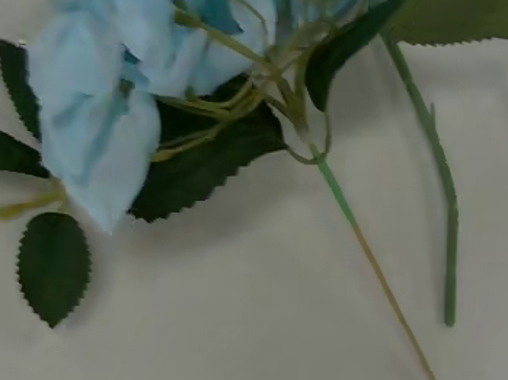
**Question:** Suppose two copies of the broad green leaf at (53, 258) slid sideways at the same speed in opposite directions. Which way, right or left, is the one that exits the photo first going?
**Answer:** left

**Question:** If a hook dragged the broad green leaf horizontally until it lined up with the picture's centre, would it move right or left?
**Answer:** right

